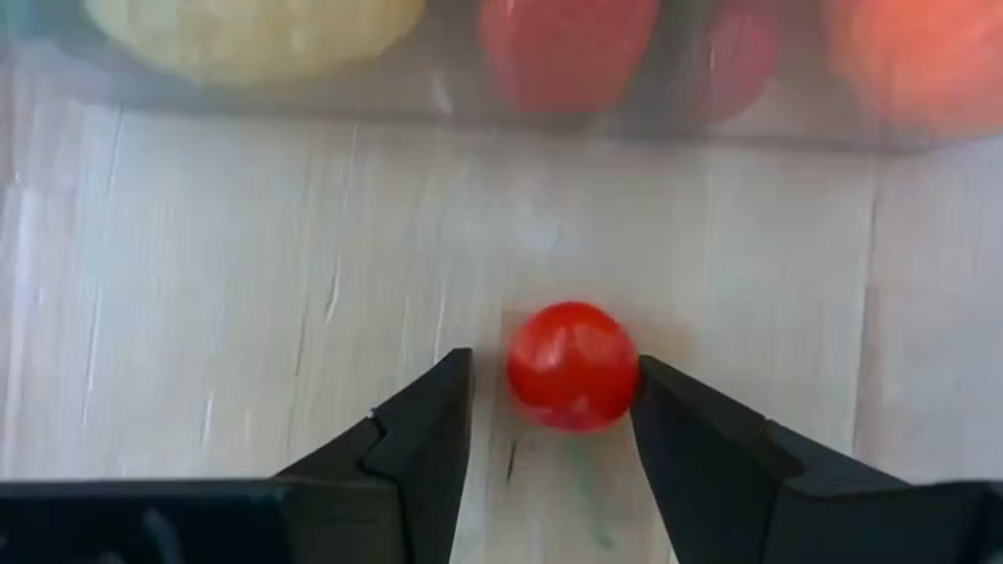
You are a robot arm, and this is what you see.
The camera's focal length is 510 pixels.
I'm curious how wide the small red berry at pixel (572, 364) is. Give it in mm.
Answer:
24 millimetres
